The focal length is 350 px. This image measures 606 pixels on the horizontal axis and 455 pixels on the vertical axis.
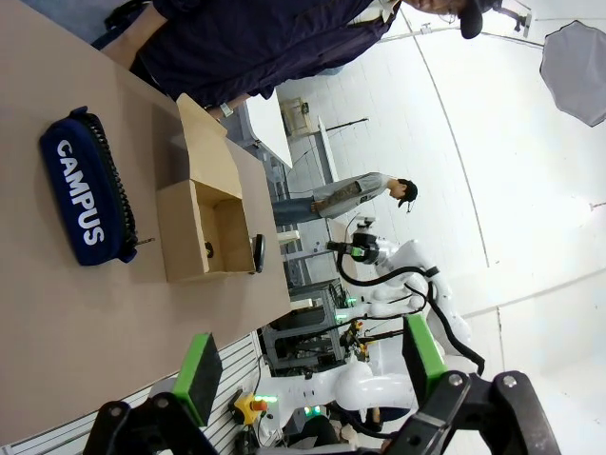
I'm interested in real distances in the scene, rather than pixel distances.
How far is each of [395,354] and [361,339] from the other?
371 millimetres

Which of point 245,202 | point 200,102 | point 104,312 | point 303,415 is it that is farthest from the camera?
point 303,415

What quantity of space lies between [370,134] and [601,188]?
326.2 cm

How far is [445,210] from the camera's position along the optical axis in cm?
399.5

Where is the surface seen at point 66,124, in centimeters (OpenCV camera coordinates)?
(-29.7, -13.1, 34.9)

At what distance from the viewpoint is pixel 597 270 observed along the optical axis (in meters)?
3.187

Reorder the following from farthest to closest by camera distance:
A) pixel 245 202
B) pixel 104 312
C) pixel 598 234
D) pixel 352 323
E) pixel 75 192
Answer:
pixel 598 234 > pixel 352 323 > pixel 245 202 > pixel 104 312 > pixel 75 192

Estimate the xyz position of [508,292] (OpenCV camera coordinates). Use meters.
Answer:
(2.506, 0.786, 3.648)

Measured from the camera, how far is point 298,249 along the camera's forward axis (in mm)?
4132

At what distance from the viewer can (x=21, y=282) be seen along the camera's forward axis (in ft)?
1.017

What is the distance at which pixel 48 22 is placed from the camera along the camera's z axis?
378 millimetres

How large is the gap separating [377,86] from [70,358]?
472.5cm

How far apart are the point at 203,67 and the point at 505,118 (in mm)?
4294

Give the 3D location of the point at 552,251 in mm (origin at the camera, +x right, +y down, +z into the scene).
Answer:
(3070, 287, 3474)

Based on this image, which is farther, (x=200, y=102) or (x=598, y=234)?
(x=598, y=234)

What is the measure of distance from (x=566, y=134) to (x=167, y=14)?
475.0cm

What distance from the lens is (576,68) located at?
4.187ft

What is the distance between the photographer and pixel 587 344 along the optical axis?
3133 mm

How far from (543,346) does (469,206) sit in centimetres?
205.0

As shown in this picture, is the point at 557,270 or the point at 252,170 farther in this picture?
the point at 557,270

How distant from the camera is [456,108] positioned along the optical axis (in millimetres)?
4021

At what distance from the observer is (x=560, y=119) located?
11.463 ft

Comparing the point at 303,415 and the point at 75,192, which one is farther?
the point at 303,415
